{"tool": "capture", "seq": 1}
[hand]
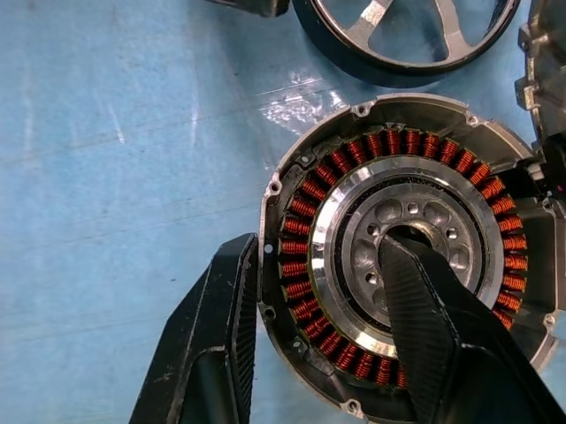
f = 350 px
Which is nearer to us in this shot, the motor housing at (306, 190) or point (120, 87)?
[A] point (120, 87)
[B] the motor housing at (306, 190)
[B] the motor housing at (306, 190)
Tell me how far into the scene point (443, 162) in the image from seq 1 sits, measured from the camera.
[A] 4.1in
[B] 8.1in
[A] 4.1in
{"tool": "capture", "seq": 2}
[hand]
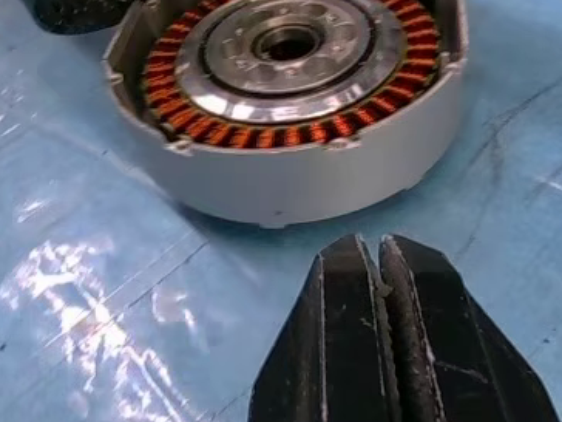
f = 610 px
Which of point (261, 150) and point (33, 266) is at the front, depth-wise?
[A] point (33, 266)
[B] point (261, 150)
[B] point (261, 150)
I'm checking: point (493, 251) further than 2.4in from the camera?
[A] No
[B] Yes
[B] Yes
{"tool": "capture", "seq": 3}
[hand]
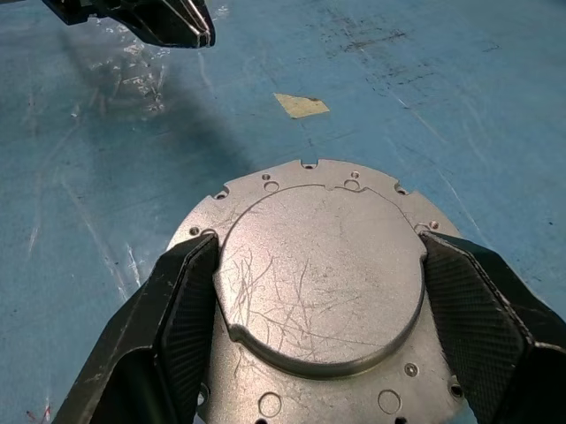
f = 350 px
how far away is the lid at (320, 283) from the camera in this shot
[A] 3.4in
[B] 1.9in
[A] 3.4in
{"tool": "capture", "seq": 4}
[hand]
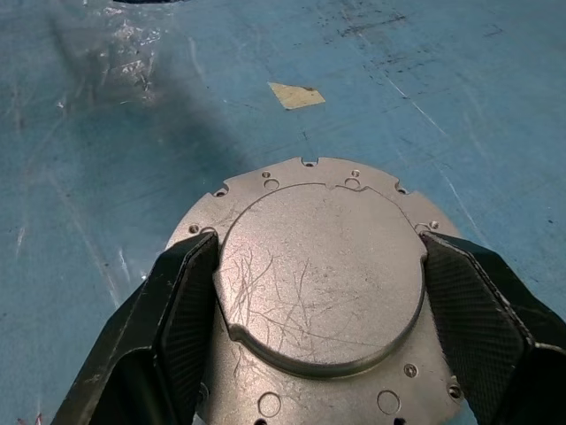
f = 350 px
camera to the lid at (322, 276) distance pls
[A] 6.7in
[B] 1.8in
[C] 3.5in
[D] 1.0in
[C] 3.5in
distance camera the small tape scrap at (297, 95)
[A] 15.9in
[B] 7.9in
[B] 7.9in
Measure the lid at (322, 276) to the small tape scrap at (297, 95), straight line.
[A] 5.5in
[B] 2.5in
[A] 5.5in
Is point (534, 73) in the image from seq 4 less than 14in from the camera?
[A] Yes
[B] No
[A] Yes
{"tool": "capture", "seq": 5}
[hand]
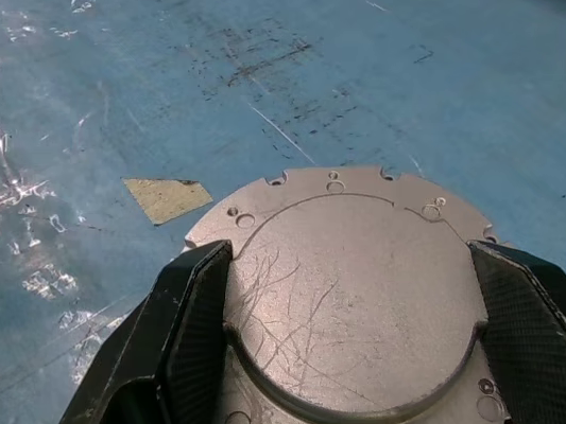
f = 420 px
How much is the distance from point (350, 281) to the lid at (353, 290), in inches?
0.1in
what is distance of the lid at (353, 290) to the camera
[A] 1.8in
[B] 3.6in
[B] 3.6in
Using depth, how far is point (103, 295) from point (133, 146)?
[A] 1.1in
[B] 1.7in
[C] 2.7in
[C] 2.7in
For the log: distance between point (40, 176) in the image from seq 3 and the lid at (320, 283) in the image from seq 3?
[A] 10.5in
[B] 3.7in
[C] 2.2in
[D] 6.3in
[D] 6.3in
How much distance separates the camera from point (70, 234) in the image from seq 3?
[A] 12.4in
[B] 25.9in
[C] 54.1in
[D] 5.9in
[D] 5.9in
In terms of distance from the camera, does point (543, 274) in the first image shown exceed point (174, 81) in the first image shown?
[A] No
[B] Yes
[A] No
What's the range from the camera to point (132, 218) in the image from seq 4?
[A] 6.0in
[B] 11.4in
[A] 6.0in
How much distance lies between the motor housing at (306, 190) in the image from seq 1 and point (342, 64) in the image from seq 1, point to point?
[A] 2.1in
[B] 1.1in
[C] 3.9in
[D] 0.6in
[A] 2.1in
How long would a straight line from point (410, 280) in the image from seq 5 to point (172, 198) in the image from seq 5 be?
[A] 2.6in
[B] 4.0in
[B] 4.0in
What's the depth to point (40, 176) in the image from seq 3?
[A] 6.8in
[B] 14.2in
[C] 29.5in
[A] 6.8in
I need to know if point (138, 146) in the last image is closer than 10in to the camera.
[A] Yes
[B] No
[A] Yes
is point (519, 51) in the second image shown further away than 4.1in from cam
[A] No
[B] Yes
[B] Yes
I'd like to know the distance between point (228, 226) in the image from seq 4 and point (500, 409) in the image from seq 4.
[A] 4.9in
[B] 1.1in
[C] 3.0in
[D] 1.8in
[C] 3.0in
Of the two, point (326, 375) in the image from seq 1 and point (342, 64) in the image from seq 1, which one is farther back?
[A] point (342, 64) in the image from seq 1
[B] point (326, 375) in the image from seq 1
[A] point (342, 64) in the image from seq 1
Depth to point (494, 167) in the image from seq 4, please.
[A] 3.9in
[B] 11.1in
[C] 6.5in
[C] 6.5in
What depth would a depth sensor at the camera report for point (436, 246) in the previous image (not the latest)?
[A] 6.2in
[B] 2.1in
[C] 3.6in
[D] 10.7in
[C] 3.6in
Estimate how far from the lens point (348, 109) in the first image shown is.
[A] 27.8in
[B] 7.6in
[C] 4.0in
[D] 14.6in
[C] 4.0in
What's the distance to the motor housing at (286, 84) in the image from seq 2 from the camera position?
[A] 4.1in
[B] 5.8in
[B] 5.8in
